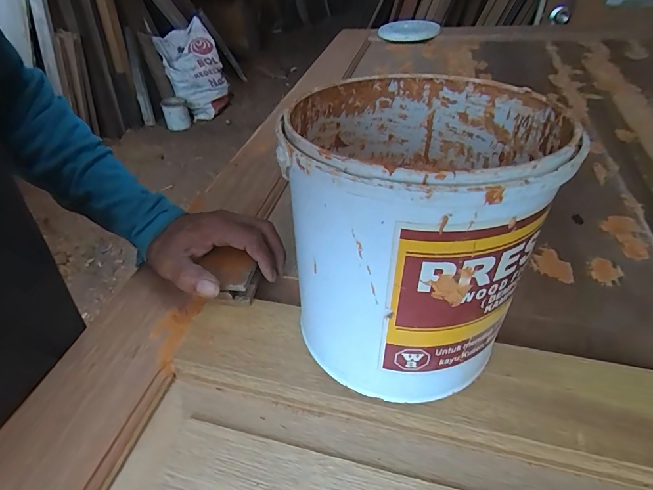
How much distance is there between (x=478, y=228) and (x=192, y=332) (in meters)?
0.277

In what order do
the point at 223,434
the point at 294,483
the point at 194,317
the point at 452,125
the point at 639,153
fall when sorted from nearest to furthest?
the point at 294,483, the point at 223,434, the point at 452,125, the point at 194,317, the point at 639,153

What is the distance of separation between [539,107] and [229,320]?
12.42 inches

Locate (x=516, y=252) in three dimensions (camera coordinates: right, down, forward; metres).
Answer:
(0.109, 0.004, 0.211)

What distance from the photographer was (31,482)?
0.852 feet

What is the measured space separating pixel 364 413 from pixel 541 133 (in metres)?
0.249

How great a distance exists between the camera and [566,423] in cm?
27.5

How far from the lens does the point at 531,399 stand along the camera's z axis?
29.0 centimetres

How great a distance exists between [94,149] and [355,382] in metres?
0.346

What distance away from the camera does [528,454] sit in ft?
0.887

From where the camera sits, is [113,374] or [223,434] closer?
[223,434]

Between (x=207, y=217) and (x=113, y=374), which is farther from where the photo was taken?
(x=207, y=217)

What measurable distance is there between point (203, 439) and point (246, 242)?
175 millimetres

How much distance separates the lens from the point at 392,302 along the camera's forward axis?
22.2cm

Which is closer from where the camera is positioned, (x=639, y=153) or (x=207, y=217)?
(x=207, y=217)

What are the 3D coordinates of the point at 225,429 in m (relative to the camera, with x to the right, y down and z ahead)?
(-0.079, 0.145, 0.288)

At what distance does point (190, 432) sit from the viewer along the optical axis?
289mm

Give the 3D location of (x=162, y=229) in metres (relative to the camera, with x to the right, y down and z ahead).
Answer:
(-0.175, -0.016, 0.393)

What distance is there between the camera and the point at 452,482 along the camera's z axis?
25.8 centimetres

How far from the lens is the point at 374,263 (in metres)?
0.208

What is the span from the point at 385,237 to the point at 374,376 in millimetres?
126

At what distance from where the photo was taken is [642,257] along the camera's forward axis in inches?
16.13

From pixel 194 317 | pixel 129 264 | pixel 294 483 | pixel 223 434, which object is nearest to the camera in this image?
pixel 294 483
